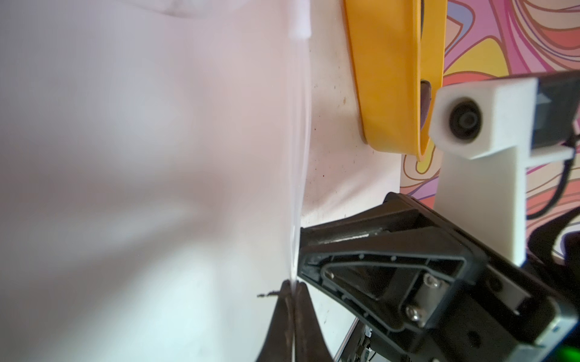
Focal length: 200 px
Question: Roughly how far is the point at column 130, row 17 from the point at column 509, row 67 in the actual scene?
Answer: approximately 620 millimetres

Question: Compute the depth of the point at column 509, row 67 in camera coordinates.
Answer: approximately 407 millimetres

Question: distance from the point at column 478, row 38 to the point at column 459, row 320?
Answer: approximately 567 millimetres

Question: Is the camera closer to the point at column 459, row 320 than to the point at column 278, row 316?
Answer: no

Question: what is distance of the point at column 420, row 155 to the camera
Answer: approximately 242 millimetres

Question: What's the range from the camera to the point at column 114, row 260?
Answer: approximately 82 millimetres

